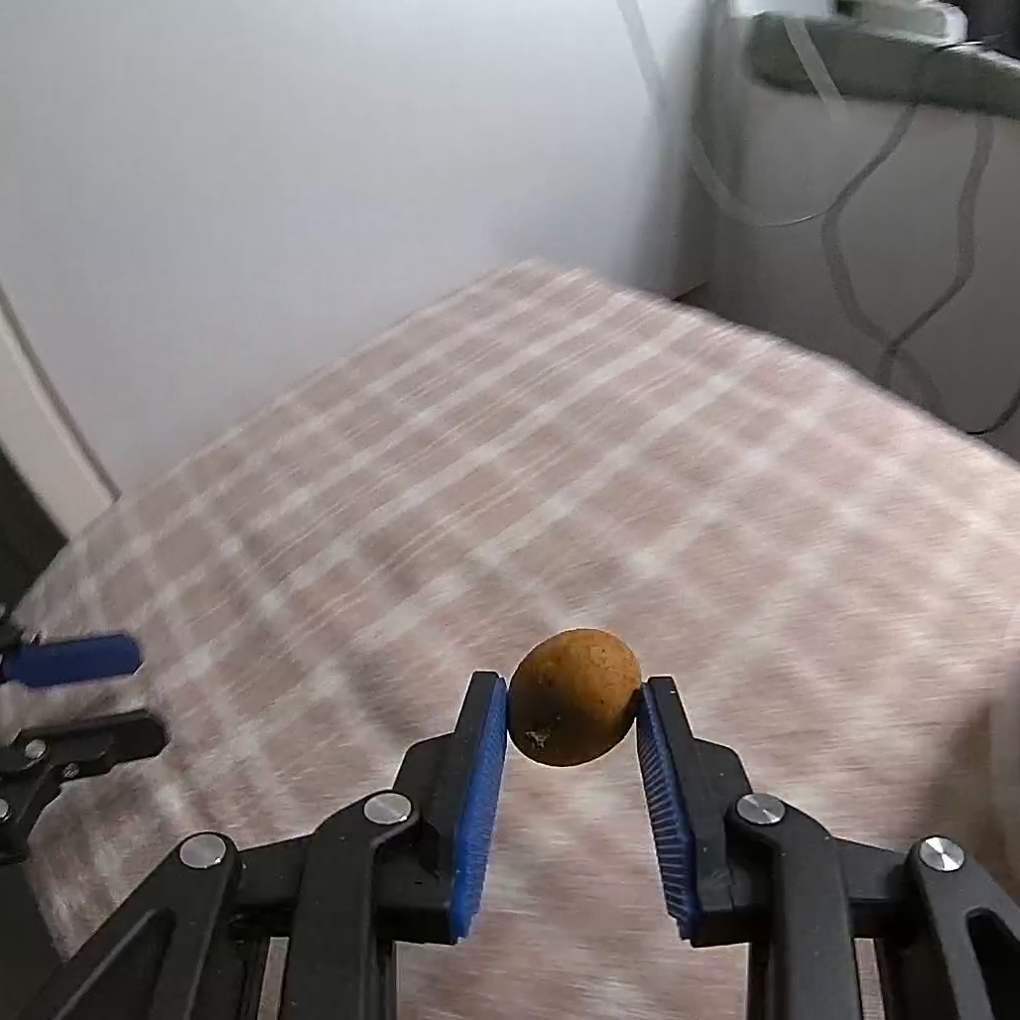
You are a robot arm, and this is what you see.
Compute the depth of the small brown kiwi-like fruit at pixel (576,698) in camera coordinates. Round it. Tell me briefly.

About 11 centimetres.

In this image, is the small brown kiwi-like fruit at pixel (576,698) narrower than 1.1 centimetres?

nope

